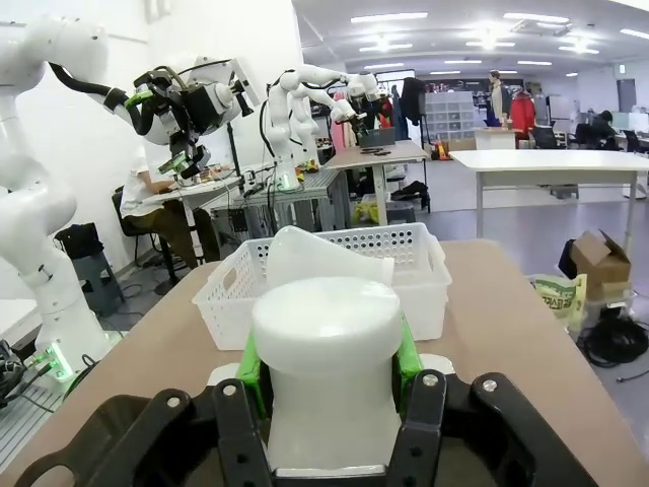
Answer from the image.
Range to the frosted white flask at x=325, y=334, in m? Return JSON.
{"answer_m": 0.105}

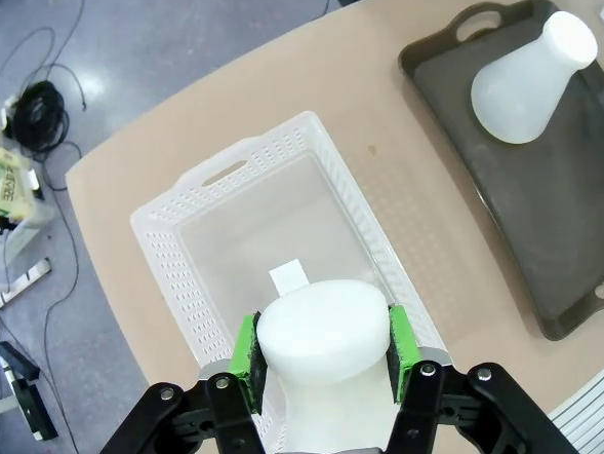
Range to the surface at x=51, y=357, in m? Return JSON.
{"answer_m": 1.347}

